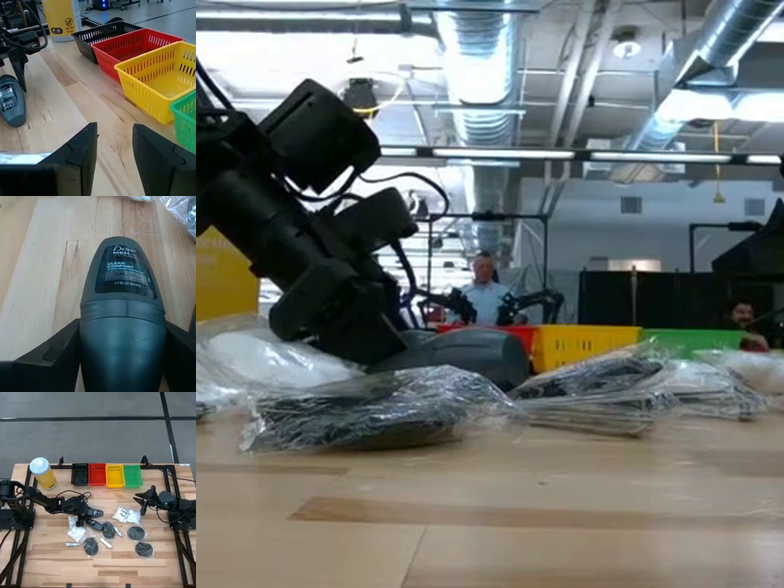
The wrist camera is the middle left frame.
Input: From fingertips to the black oval case at (x=123, y=294), what's the distance?
Output: 3.1 cm.
